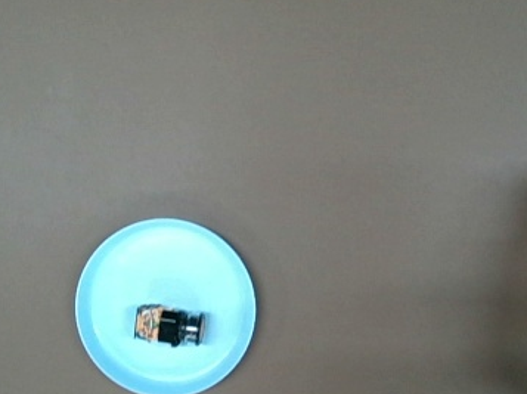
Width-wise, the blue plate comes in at 18.7 centimeters.
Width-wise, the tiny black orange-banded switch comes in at 3.6 centimeters.
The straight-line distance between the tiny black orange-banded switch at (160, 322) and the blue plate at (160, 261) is 6.5 centimeters.
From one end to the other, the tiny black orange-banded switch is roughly 6.9 centimeters.
